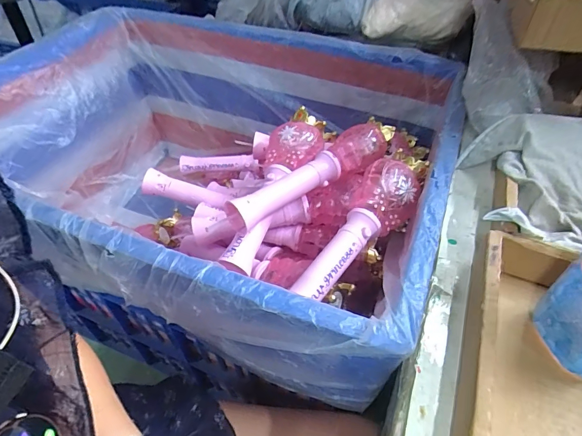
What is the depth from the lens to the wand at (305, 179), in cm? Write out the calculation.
Edges: (232, 225), (382, 133)
Physical size across the view ≈ 26.3 cm
Size in the image = √((382 − 232)² + (225 − 133)²) = 176 px
Focal length ≈ 390 px
Distance from the camera = focal length × physical size / size in the image = 390 × 26.3 / 176 = 58.3 cm
